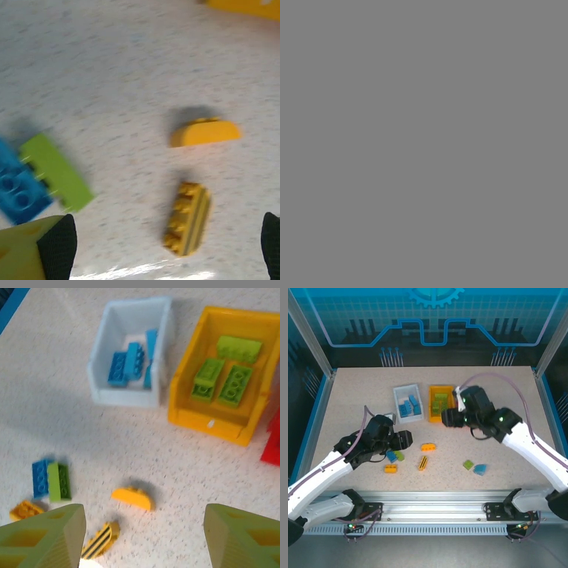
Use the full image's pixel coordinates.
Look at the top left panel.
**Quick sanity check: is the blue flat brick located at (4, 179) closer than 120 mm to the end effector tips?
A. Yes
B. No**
B.

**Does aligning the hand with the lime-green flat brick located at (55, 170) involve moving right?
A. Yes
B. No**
B.

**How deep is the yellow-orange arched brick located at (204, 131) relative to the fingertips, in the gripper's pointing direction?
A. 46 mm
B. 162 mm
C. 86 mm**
B.

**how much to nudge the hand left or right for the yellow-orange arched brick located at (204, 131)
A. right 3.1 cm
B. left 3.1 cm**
A.

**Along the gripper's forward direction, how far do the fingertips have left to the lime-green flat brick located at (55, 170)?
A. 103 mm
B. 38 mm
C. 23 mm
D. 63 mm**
A.

